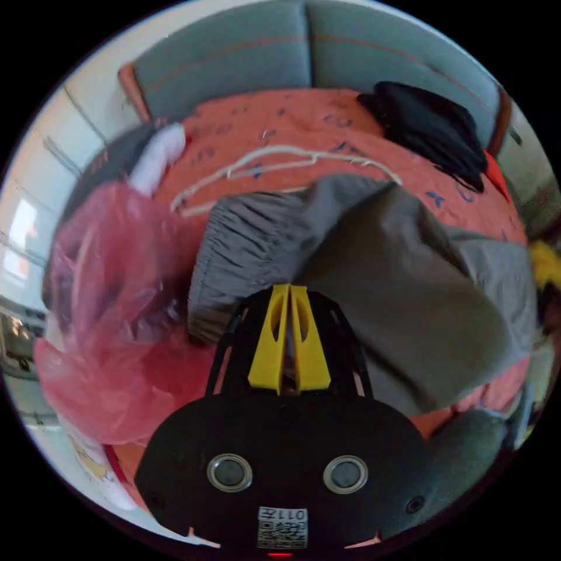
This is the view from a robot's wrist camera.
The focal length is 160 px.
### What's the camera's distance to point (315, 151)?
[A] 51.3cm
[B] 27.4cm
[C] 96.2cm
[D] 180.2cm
B

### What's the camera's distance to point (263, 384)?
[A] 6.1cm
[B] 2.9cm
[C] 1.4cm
A

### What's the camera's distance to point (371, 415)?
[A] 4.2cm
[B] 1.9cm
A

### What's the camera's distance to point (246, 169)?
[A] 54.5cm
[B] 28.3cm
B

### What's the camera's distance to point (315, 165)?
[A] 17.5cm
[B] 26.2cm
B

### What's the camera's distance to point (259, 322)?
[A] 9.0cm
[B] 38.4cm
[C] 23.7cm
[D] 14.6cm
A

